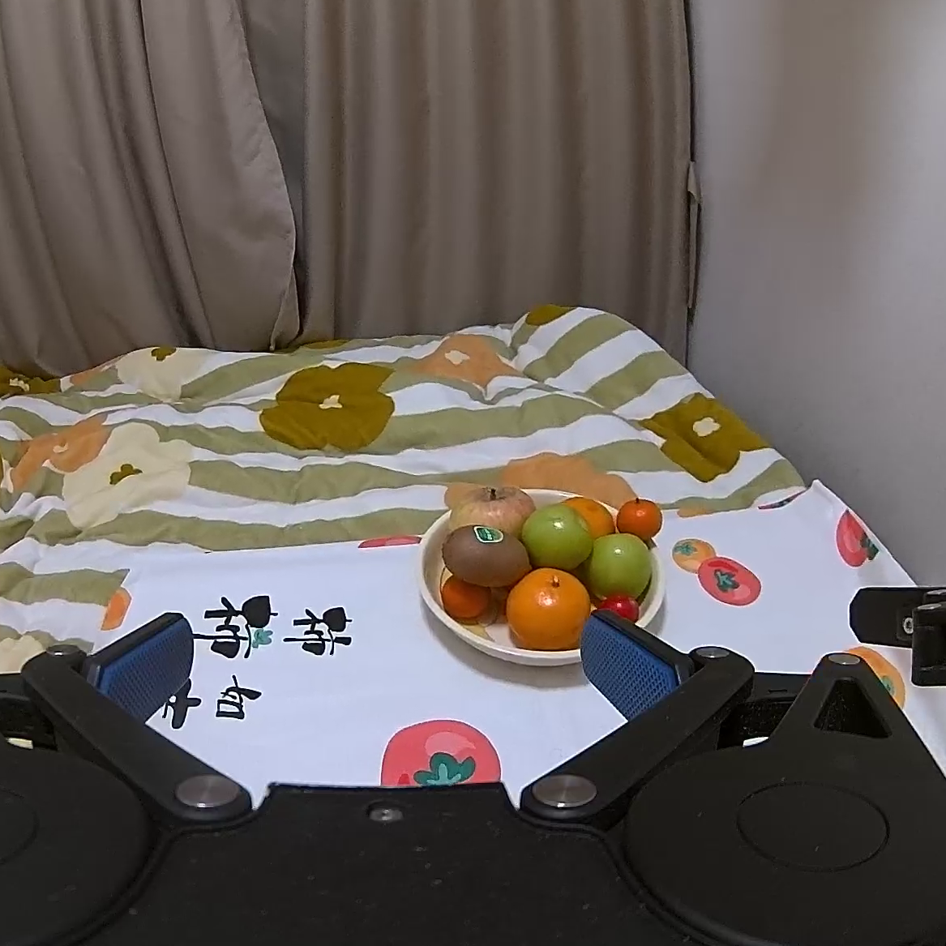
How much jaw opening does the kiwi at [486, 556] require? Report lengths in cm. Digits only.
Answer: 4.2
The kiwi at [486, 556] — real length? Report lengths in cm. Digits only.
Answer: 6.3
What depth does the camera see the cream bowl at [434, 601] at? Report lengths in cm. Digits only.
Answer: 44.3
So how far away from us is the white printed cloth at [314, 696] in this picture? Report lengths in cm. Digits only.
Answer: 40.7
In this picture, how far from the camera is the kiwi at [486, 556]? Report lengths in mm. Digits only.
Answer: 418
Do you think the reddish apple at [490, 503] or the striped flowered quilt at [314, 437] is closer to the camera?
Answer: reddish apple
